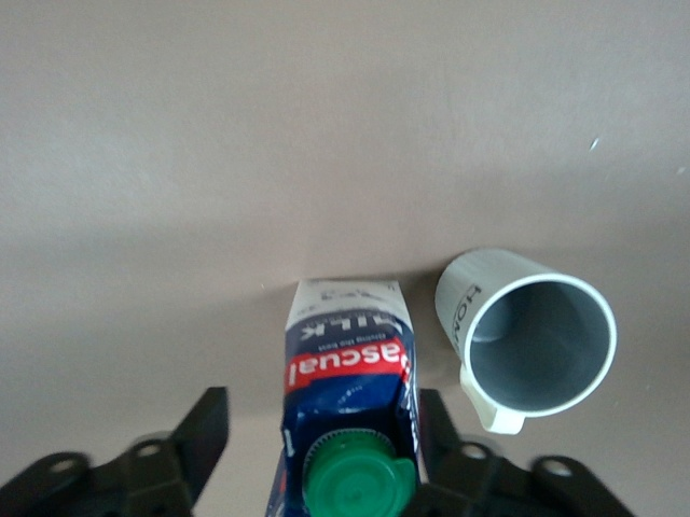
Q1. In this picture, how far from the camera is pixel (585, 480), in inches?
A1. around 3.9 inches

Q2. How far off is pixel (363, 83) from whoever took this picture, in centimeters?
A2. around 28.6 centimeters

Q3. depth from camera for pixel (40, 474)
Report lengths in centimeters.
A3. around 10.1 centimeters

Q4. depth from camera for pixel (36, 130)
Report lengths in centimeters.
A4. around 29.2 centimeters

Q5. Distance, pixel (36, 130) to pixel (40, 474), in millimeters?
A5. around 281 millimeters

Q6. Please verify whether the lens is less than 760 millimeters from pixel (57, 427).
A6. yes

